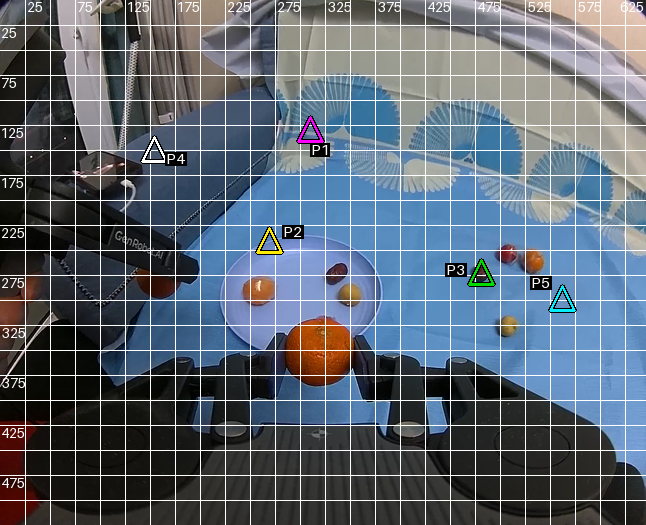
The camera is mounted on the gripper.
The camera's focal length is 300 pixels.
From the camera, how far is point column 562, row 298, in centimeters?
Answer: Approximately 35.5 centimetres
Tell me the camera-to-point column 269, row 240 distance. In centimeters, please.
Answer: Approximately 46.7 centimetres
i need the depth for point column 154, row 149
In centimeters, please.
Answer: Approximately 40.4 centimetres
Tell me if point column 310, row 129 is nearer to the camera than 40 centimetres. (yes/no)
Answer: No
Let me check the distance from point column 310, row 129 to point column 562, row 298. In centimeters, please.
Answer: Approximately 63.2 centimetres
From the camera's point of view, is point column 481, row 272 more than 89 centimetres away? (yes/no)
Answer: No
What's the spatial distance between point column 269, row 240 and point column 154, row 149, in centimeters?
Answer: Approximately 24.6 centimetres
